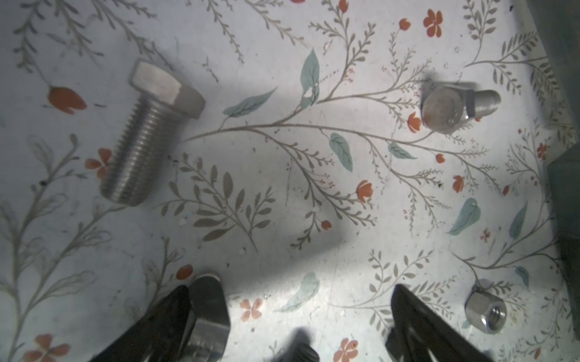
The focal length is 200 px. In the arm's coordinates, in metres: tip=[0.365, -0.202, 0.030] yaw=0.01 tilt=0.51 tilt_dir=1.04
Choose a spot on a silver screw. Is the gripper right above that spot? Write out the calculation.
Silver screw: pixel (454, 104)
Spot straight below the gripper: (279, 280)
Offset right in the image: about 0.094 m
Offset up in the image: about 0.090 m
Image right, in the arm's axes = (cos(yaw), sin(yaw)) = (cos(0.01), sin(0.01)) = (1.000, 0.010)
Image up, in the arm's axes = (-sin(yaw), cos(yaw)) = (-0.010, 1.000)
Move = offset right * image right + offset up * image up = 0.094 * (1.000, 0.010) + 0.090 * (-0.010, 1.000) = (0.093, 0.091) m
New position = tip + move = (0.365, -0.202) + (0.093, 0.091) = (0.458, -0.111) m
Length of the move = sqrt(0.093^2 + 0.091^2) = 0.130 m
Lined up (within 0.02 m)? 0.130 >= 0.02, so no
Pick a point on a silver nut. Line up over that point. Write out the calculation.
Silver nut: pixel (486, 312)
Spot straight below the gripper: (279, 280)
Offset right in the image: about 0.148 m
Offset up in the image: about -0.037 m
Image right, in the arm's axes = (cos(yaw), sin(yaw)) = (cos(0.01), sin(0.01)) = (1.000, 0.010)
Image up, in the arm's axes = (-sin(yaw), cos(yaw)) = (-0.010, 1.000)
Move = offset right * image right + offset up * image up = 0.148 * (1.000, 0.010) + (-0.037) * (-0.010, 1.000) = (0.148, -0.036) m
New position = tip + move = (0.365, -0.202) + (0.148, -0.036) = (0.513, -0.238) m
Length of the move = sqrt(0.148^2 + (-0.036)^2) = 0.152 m
Lined up before the move (within 0.02 m)? 0.152 >= 0.02, so no
